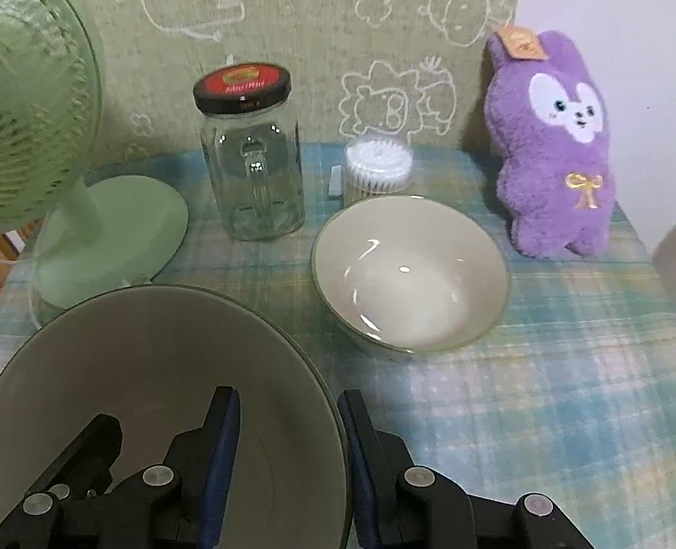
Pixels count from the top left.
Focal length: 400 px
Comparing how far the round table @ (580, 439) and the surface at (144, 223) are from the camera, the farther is the surface at (144, 223).
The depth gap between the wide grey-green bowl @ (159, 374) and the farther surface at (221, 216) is 20.1 centimeters.
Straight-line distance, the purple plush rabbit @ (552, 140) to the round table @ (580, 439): 23.7 centimeters.
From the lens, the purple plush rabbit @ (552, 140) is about 29.5 centimeters away.
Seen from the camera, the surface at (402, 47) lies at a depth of 34.1 centimeters.
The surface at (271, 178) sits 28.3 centimeters from the camera.
